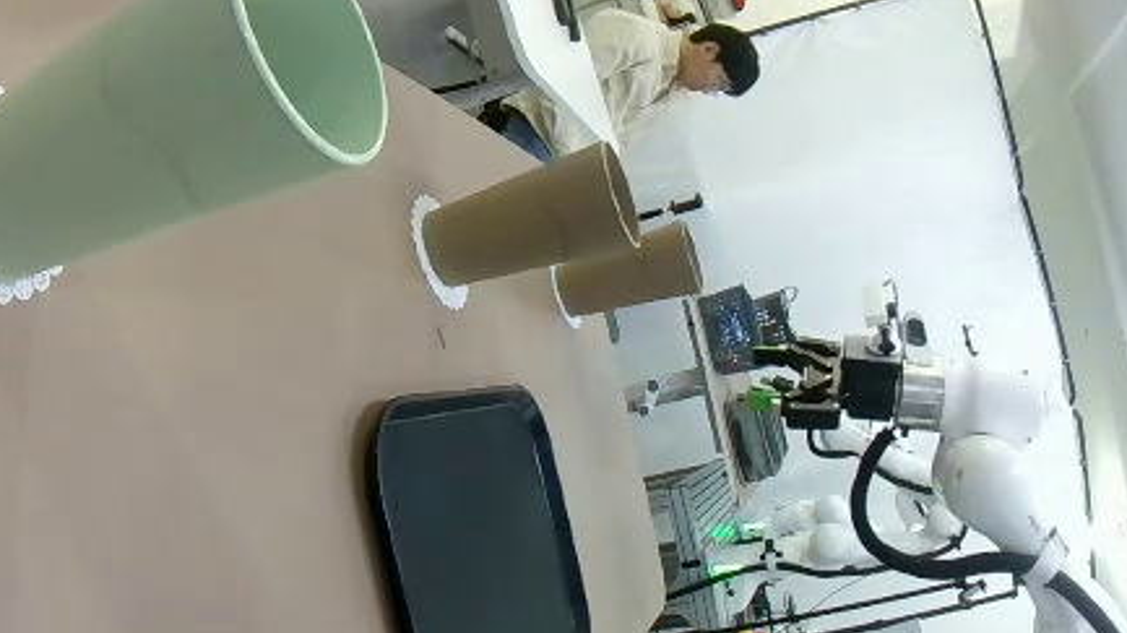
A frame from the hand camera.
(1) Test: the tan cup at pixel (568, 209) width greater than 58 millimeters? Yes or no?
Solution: yes
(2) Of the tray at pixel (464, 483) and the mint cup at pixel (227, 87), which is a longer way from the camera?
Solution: the tray
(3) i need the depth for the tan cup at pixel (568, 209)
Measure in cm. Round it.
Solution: 70 centimeters
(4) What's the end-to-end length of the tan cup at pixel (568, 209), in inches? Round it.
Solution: 6 inches
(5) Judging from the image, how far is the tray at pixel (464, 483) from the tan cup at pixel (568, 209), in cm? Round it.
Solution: 22 centimeters
